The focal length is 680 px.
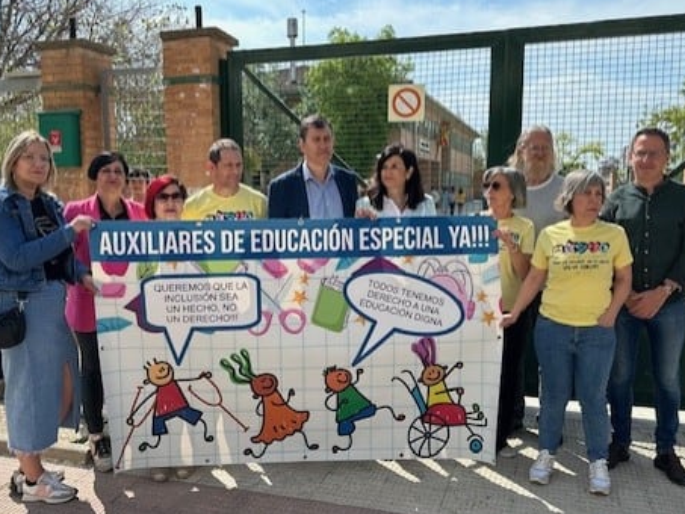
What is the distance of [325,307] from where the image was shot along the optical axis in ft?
12.5

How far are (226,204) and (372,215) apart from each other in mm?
906

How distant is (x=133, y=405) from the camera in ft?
12.4

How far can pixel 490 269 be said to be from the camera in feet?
12.5

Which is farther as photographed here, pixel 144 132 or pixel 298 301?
pixel 144 132

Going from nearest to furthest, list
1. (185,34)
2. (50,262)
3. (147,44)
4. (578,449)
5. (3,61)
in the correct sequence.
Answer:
1. (50,262)
2. (578,449)
3. (185,34)
4. (3,61)
5. (147,44)

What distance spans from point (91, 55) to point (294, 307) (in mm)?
3785

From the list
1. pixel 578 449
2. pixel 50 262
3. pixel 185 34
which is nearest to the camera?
pixel 50 262

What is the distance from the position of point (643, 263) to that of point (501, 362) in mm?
952

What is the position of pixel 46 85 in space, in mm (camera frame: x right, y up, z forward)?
(-2750, 1591, 6262)

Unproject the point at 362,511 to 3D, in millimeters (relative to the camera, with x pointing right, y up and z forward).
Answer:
(102, -1335, 3558)

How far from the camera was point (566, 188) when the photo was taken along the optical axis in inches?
145

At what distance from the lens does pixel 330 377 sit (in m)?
3.86

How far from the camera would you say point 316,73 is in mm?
5593

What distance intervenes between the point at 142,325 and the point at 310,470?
132 centimetres

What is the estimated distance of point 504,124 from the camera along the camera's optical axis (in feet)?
16.2

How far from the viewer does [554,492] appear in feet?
12.5

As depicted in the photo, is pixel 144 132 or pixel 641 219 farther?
pixel 144 132

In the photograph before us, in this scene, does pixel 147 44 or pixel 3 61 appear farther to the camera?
pixel 147 44

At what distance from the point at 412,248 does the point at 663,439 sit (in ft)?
6.11

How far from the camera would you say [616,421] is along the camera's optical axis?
4.14 meters

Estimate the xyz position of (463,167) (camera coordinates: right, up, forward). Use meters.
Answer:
(0.85, 0.64, 4.87)

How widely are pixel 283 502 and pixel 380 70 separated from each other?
319 centimetres
